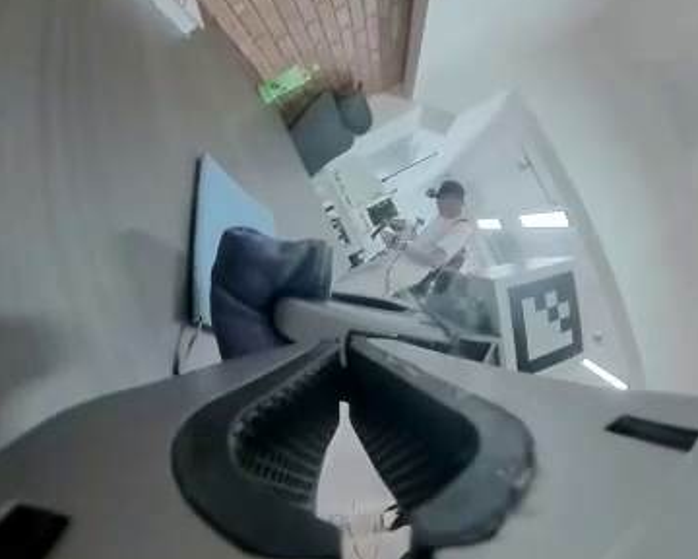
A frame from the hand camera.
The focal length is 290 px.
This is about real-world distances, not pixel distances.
Going straight from the point at [551, 305] to the point at [307, 253] covers 5.7in.
A string stretched from the point at [413, 342] to the point at [251, 334] would measure 3.5in.
From the camera's viewpoint, the closer of the point at [413, 342] and the point at [559, 4] is the point at [413, 342].
Given the point at [417, 98] and the point at [551, 305], the farther one from the lens is the point at [417, 98].
The depth of the point at [251, 334] is 6.4in.
The camera is separated from the point at [291, 253] by 6.7in.
The estimated depth of the point at [307, 253] from the camera is 6.8in.
